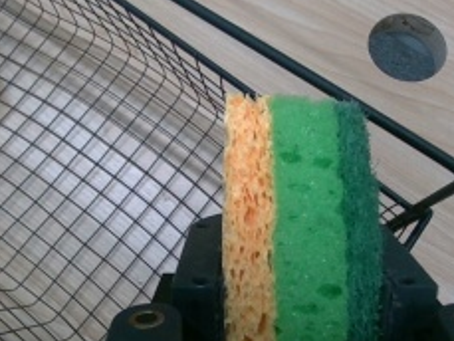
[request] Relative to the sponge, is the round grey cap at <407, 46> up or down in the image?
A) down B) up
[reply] B
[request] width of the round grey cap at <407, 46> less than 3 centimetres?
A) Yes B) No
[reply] B
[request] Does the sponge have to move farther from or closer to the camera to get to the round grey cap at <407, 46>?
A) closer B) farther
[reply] B
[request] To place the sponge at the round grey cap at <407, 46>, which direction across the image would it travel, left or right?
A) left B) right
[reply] B
